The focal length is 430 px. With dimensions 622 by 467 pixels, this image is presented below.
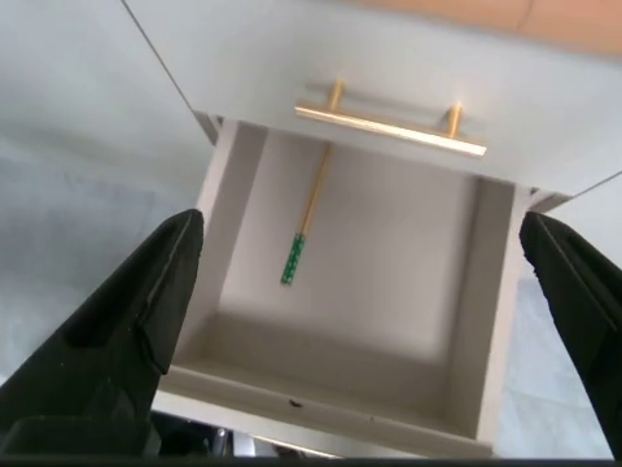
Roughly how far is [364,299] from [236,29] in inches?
15.58

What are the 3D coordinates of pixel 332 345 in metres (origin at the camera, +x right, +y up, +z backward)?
(0.030, -0.150, -0.569)

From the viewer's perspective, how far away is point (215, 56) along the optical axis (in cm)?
32.3

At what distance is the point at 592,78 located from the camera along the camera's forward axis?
0.25 metres

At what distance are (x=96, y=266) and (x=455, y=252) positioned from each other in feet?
2.56

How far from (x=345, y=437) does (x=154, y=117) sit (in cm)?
37.8

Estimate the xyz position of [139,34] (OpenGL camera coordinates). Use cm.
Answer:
(-12.5, 14.6, -31.7)

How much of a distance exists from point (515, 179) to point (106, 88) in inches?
16.30

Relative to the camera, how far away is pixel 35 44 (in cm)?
36.4

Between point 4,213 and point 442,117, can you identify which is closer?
point 442,117

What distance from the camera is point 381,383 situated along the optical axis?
1.816ft

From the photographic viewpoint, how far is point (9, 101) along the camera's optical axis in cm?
51.9

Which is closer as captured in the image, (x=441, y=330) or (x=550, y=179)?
(x=550, y=179)

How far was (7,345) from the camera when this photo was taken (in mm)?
944

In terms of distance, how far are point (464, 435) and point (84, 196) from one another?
3.070 ft

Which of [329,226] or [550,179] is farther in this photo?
[329,226]

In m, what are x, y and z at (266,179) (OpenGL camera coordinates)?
(-0.062, 0.076, -0.604)

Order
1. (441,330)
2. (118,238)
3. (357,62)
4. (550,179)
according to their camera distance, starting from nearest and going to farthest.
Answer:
(357,62), (550,179), (441,330), (118,238)

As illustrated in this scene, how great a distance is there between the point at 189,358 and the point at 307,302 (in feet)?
0.54

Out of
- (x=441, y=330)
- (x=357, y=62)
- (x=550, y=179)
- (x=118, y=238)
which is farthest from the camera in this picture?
(x=118, y=238)

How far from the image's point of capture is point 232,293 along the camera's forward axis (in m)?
0.58

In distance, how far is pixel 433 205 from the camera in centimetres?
61.2

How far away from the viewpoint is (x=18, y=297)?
96.4 cm
